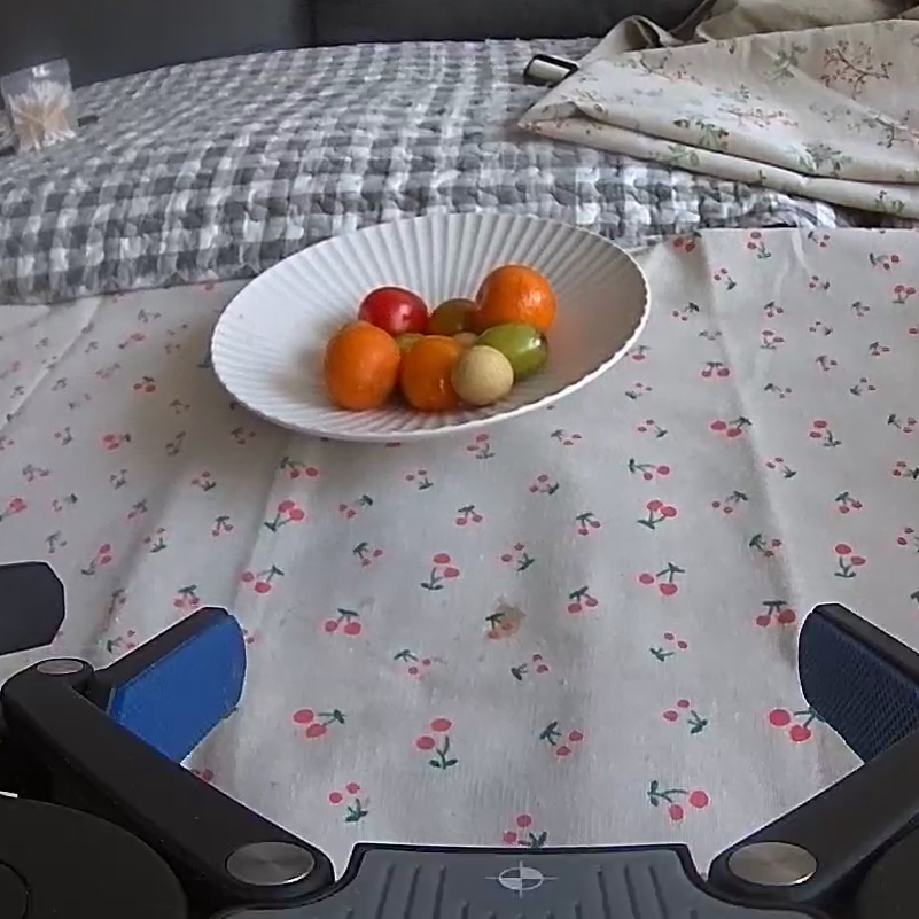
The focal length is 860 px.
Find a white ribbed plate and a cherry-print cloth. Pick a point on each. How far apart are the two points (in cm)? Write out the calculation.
White ribbed plate: at (294, 327), depth ≈ 44.2 cm
Cherry-print cloth: at (753, 488), depth ≈ 34.7 cm
Gap in the image plane ≈ 23.0 cm
Depth gap = 44.2 − 34.7 = 9.5 cm
Straight-line distance = √(gap in the image plane² + depth gap²) = √(23.0² + 9.5²) = 24.9 cm
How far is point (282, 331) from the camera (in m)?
0.436
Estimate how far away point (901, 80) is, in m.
0.581
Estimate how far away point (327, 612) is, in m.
0.311
